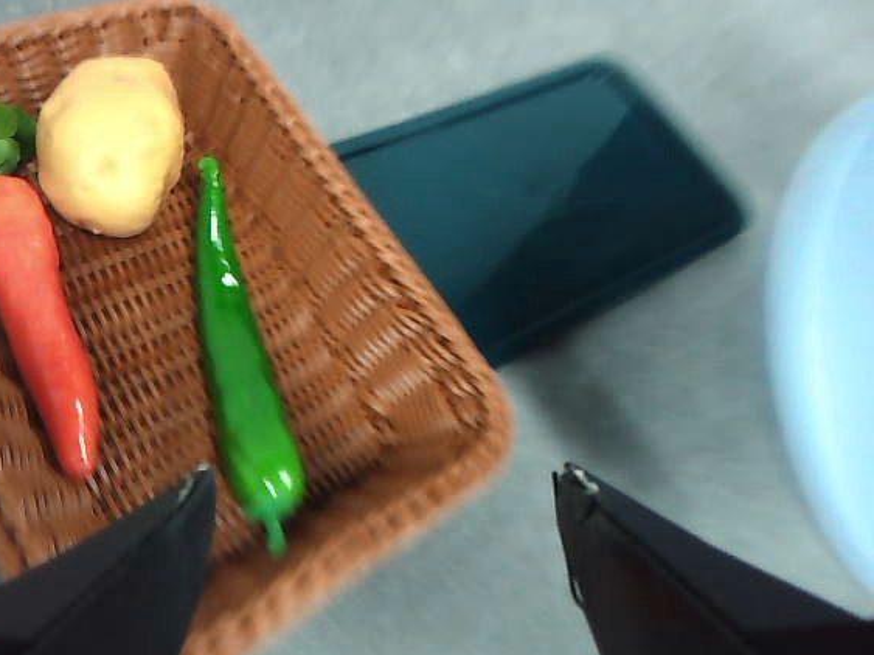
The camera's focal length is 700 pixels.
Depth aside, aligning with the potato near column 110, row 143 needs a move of 12 centimeters left and 5 centimeters up.
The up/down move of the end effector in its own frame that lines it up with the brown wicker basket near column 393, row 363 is 5 centimeters down.
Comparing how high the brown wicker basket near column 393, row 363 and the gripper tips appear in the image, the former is higher.
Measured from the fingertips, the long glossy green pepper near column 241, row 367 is 19 centimeters away.
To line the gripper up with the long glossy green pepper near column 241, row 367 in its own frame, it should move 6 centimeters left and 4 centimeters down.
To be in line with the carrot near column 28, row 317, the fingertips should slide 15 centimeters left.
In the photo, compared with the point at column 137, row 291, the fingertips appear lower.
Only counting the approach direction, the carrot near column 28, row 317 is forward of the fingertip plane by 16 centimeters.
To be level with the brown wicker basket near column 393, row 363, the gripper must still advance 19 centimeters.
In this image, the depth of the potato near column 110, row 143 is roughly 31 centimeters.
